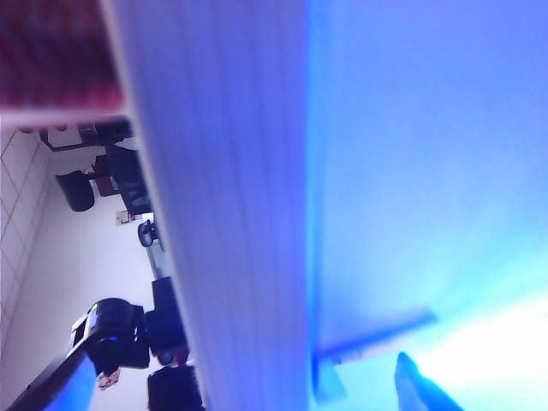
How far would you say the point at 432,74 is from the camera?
0.211 feet

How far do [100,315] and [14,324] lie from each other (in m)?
4.710

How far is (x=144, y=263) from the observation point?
490.9 centimetres

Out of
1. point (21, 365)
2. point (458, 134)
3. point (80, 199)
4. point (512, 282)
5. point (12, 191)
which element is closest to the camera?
point (458, 134)

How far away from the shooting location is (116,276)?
4738 mm

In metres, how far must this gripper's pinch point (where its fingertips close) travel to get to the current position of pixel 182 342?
0.452

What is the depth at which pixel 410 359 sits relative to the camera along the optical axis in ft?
0.306

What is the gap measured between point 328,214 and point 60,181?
90.60 inches

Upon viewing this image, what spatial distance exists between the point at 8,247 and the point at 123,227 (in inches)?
52.75

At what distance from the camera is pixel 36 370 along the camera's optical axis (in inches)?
148.40

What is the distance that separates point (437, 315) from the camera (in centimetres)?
10.1

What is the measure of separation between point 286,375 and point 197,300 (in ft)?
0.106

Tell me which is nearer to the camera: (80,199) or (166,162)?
(166,162)

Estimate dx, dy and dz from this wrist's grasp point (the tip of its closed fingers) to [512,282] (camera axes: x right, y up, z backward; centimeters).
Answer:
(7.3, 1.6, -1.1)

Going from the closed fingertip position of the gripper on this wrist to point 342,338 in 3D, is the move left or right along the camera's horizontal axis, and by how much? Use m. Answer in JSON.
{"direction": "right", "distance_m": 0.024}

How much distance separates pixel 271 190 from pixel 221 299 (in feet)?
0.075

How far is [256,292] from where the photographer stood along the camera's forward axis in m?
0.071

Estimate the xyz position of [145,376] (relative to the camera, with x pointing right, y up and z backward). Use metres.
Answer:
(-1.170, -1.513, -3.444)

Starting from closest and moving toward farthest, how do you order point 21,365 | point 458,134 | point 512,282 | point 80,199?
point 458,134, point 512,282, point 80,199, point 21,365

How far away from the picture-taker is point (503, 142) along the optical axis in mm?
78

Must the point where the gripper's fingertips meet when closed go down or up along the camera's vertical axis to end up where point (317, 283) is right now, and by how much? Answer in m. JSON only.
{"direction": "up", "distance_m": 0.021}

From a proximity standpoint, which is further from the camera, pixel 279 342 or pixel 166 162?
pixel 279 342

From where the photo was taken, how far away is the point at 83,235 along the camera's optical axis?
211.96 inches

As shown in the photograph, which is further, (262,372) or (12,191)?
(12,191)

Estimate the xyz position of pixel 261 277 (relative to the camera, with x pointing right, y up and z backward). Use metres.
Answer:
(-0.003, -0.013, -0.070)

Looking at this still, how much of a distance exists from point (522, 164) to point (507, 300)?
0.046m

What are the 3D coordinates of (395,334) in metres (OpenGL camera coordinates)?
(0.029, -0.033, -0.099)
